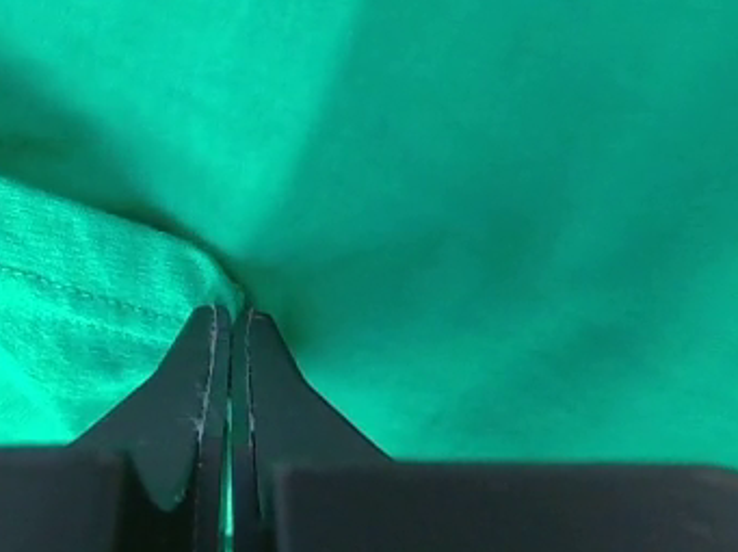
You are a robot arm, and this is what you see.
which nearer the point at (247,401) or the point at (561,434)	the point at (247,401)
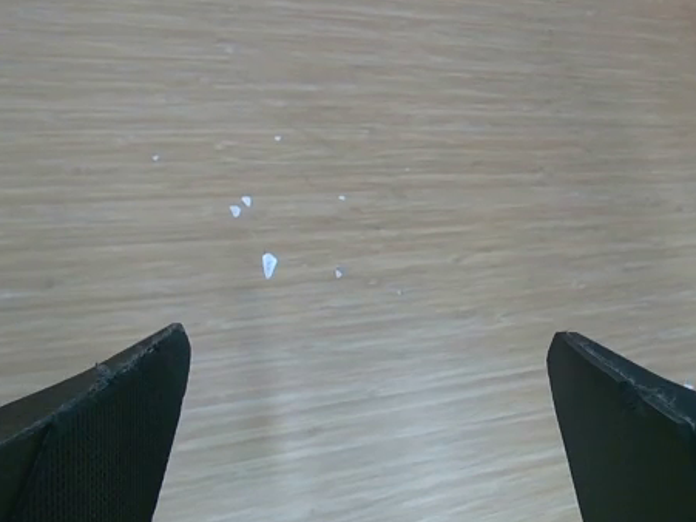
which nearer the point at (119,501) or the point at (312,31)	the point at (119,501)
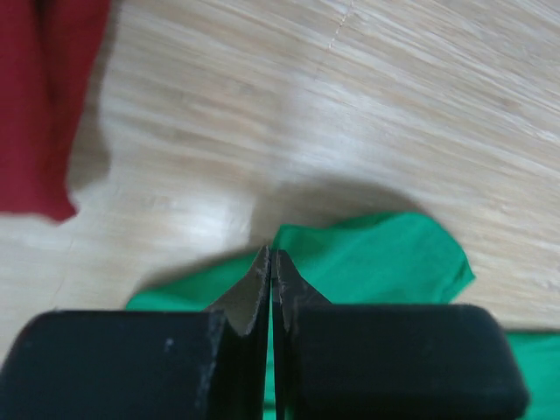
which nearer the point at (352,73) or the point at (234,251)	the point at (352,73)
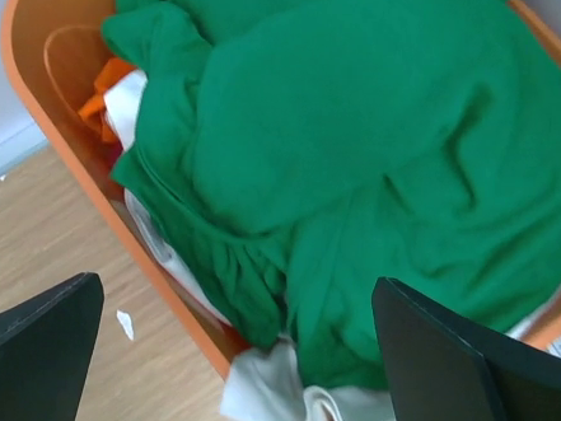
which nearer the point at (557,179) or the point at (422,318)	the point at (422,318)
